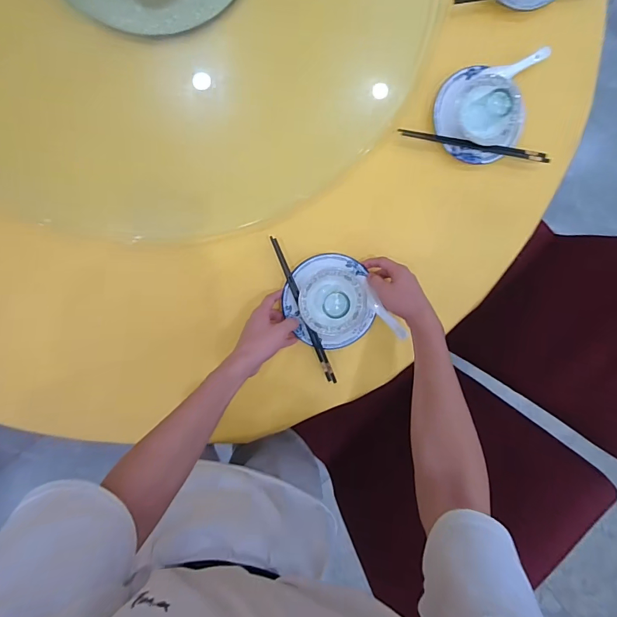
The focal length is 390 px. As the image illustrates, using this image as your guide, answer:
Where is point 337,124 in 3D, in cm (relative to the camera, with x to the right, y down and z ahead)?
(5.0, -32.3, 66.0)

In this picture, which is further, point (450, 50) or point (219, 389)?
point (450, 50)

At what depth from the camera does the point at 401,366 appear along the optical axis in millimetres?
723

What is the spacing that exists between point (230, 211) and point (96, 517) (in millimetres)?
497

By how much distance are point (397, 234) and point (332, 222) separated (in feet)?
0.398

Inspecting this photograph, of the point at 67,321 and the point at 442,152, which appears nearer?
the point at 442,152

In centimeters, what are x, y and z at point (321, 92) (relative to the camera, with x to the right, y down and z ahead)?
(2.3, -37.9, 65.9)

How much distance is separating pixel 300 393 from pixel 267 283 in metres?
0.209

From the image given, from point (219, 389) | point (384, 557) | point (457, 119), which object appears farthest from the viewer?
point (384, 557)

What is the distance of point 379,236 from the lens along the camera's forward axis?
714 millimetres

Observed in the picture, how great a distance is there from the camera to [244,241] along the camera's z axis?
717 mm

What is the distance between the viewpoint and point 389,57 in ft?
2.149

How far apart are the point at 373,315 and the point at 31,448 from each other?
63.07 inches

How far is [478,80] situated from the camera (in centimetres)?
63.3

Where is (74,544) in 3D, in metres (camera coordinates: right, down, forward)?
(-0.200, 0.199, 0.351)

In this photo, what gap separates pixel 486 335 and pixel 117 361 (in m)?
0.822

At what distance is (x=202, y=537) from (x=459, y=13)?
912 mm

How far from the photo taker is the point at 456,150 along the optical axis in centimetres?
66.9

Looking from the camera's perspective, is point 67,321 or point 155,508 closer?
point 155,508

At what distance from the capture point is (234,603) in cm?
34.7

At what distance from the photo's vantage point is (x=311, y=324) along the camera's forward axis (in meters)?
0.667

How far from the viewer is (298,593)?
0.403 meters

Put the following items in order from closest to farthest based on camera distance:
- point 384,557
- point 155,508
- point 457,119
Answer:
1. point 155,508
2. point 457,119
3. point 384,557
